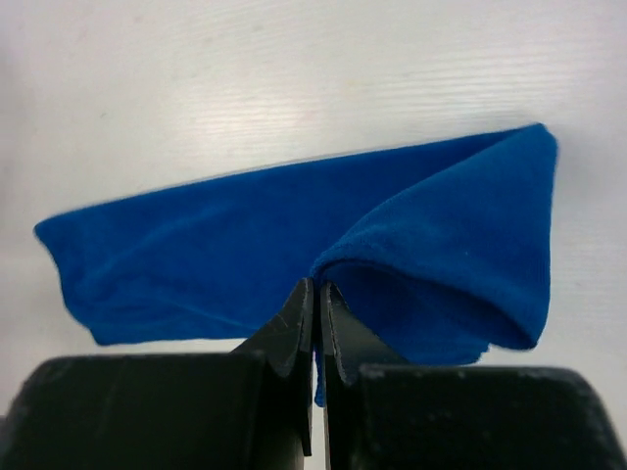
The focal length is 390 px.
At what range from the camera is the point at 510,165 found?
23.8 centimetres

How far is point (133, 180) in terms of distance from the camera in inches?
13.67

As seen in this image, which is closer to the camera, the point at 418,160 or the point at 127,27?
the point at 418,160

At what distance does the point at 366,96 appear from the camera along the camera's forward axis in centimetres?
26.3

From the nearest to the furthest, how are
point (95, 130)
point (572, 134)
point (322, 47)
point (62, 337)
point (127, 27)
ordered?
point (572, 134) < point (322, 47) < point (127, 27) < point (95, 130) < point (62, 337)

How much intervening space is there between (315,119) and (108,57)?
194mm

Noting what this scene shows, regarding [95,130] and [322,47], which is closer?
[322,47]

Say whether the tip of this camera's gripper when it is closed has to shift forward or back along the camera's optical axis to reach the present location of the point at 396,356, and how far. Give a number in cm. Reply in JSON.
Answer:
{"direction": "back", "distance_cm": 7.2}

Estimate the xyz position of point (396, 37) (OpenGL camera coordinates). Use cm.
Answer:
(4.8, 13.2, -24.7)

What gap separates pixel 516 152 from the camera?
0.771 ft

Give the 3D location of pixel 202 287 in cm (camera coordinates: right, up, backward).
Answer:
(-10.7, -4.2, -34.7)

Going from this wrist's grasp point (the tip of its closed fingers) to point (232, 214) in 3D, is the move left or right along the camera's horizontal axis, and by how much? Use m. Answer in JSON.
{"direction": "left", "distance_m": 0.071}

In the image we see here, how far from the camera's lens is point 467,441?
29 mm

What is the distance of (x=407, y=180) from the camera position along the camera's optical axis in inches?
10.54

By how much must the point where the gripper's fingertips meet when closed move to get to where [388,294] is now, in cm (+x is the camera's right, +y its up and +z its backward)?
(3.4, -0.8, -3.6)

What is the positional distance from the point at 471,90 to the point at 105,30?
296mm

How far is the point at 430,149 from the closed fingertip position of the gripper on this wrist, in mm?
151

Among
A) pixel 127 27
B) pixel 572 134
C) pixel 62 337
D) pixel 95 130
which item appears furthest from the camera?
pixel 62 337

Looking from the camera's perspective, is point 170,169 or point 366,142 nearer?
point 366,142

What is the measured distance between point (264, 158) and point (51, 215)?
10.09 inches

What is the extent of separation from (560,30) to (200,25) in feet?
0.798

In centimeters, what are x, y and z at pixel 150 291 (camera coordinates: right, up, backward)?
(-16.0, -4.7, -35.9)

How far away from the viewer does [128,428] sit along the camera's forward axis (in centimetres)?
3.0

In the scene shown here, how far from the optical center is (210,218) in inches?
12.58

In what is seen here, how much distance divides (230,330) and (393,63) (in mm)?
258

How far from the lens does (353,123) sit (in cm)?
27.0
